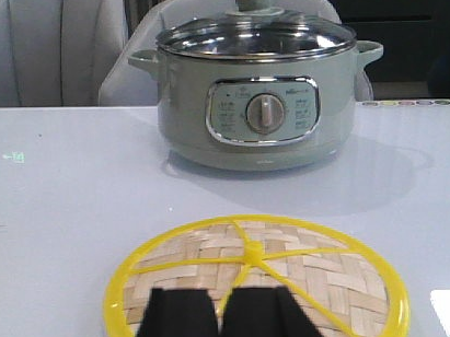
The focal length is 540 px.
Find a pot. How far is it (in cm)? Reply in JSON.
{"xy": [255, 80], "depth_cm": 55.2}
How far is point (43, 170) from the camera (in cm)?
66.0
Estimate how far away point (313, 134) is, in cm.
58.6
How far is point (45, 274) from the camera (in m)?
0.457
